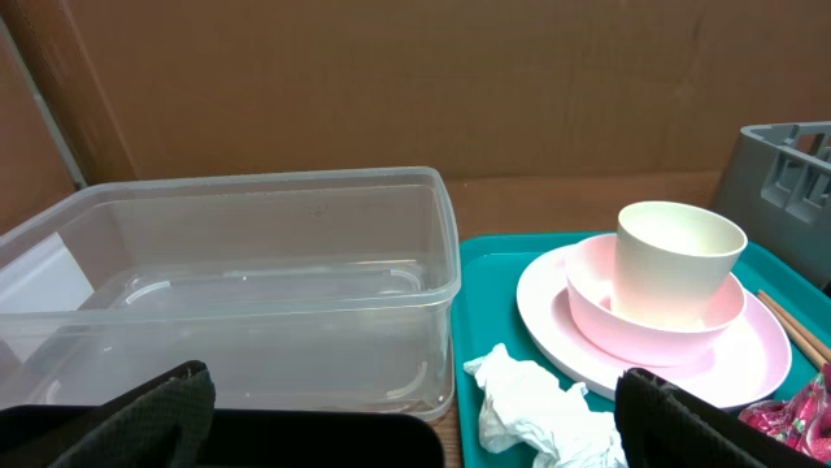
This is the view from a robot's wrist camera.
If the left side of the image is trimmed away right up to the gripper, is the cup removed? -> No
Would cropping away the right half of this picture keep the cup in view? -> No
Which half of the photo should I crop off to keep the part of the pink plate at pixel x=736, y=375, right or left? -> Left
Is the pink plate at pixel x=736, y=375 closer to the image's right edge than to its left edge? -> Yes
